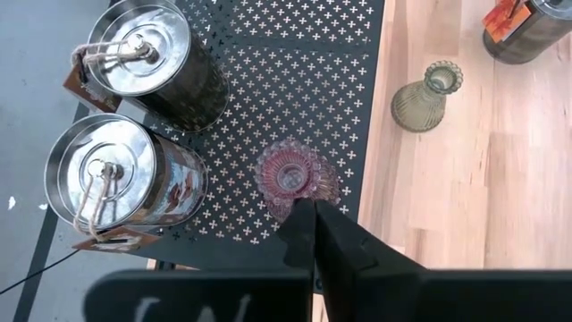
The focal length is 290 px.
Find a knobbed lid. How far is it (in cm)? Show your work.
Location: (138, 21)
Endpoints: (96, 47), (189, 47)
Apparent size = 189 - 96 = 93 px
Real size ≈ 6.7 cm
Depth = focal length · real size / apparent size = 290 · 6.7 / 93 = 20.9 cm
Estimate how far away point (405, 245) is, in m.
0.365
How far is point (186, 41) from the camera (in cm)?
19.5
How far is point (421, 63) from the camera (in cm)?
40.7
